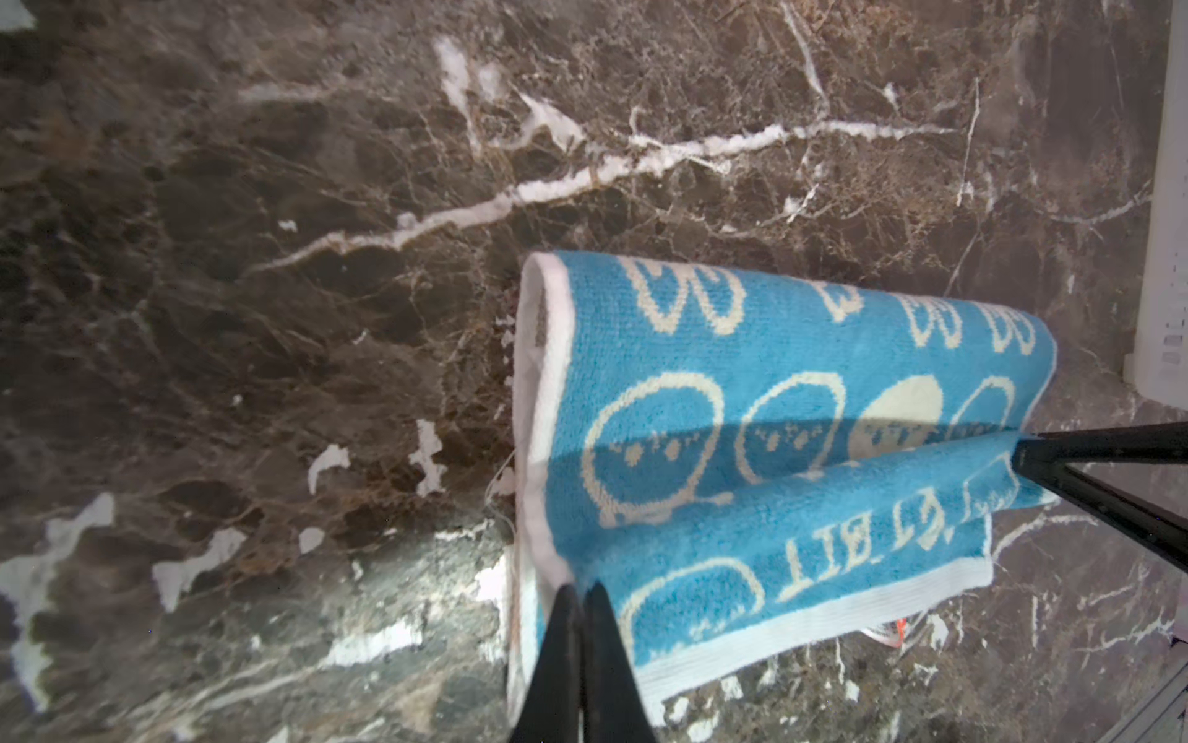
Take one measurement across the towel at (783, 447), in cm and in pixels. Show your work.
Physical span ≈ 14.3 cm
Edges: (780, 651), (786, 277)
Span in the image = √((786 − 780)² + (651 − 277)²) = 374 px
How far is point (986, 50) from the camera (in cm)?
19.6
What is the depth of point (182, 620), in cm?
9.9
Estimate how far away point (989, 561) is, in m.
0.224
